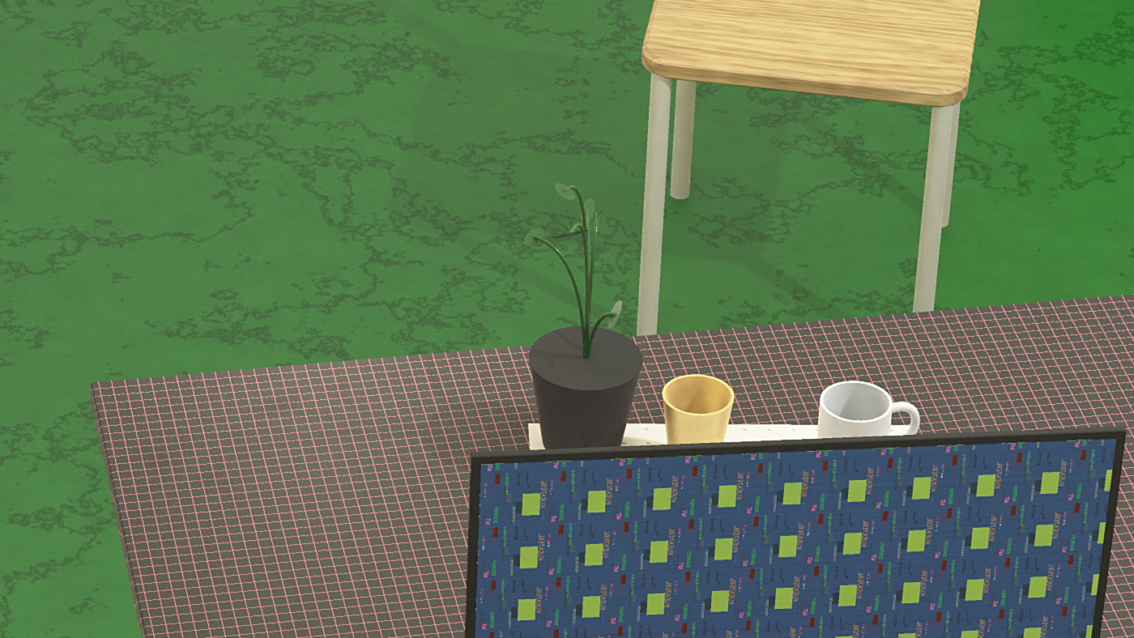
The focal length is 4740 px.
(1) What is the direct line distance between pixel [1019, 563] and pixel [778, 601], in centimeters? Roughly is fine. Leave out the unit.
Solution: 23
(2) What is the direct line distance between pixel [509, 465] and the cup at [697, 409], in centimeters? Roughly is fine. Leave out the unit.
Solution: 85
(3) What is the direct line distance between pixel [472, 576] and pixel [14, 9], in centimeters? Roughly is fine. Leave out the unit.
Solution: 307
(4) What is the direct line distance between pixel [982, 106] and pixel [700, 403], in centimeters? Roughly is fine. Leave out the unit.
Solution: 209
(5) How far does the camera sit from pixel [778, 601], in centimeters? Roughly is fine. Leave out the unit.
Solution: 447
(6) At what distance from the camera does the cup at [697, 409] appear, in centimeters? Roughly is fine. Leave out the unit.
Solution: 517
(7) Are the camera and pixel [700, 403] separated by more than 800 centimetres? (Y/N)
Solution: N
